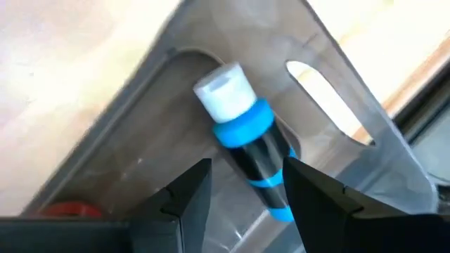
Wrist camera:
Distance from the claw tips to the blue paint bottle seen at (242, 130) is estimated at 2 centimetres.
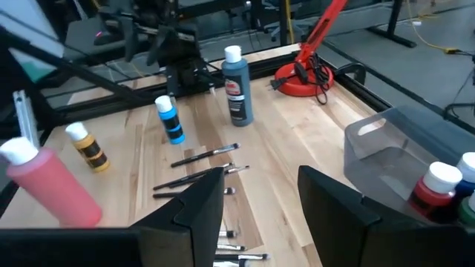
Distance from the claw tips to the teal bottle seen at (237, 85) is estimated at 36 centimetres.
